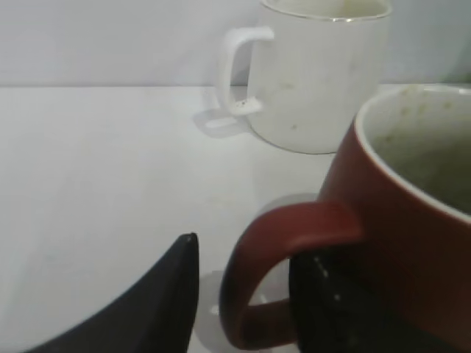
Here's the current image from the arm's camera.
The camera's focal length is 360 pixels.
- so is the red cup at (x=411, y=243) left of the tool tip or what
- Nope
